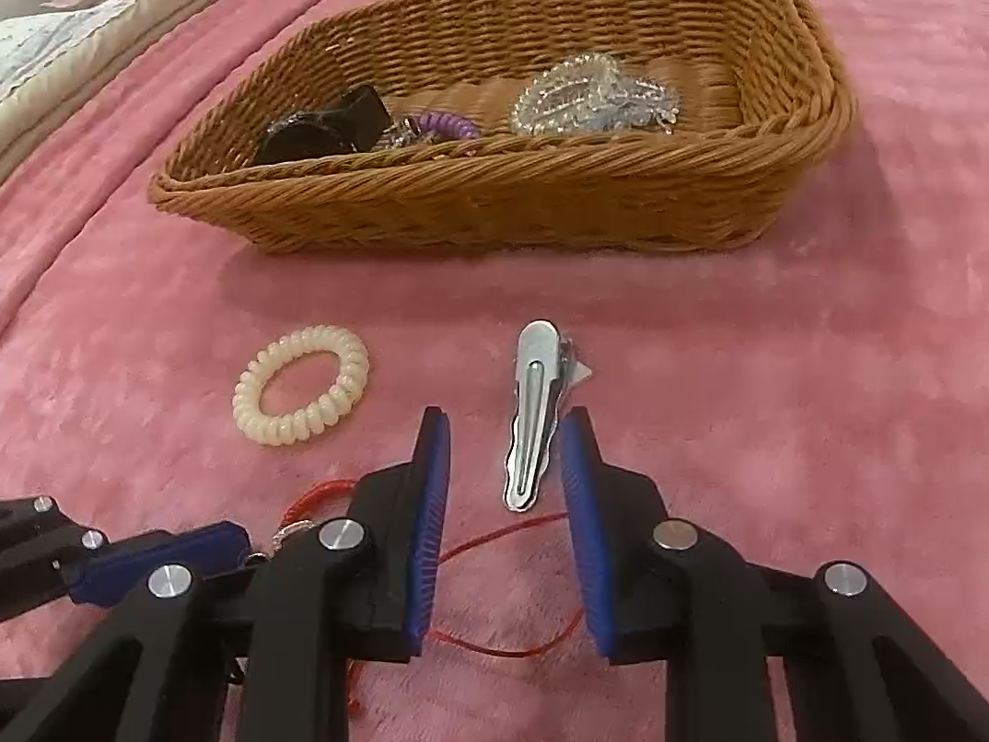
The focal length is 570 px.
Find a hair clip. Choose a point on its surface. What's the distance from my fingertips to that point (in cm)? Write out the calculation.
Where the fingertips would meet: at (512, 448), depth ≈ 12.9 cm
Hair clip: at (535, 402), depth ≈ 16.1 cm
Ahead = object depth - fingertip depth = 16.1 - 12.9 = 3.2 cm
Right of the fingertips ≈ 0.7 cm
Down from the fingertips ≈ -0.5 cm
Straight-line distance = sqrt(ahead^2 + right^2 + down^2) = sqrt(3.2^2 + 0.7^2 + (-0.5)^2) = 3.3 cm
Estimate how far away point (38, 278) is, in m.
0.334
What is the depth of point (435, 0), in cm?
30.2
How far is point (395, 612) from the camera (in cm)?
6.5
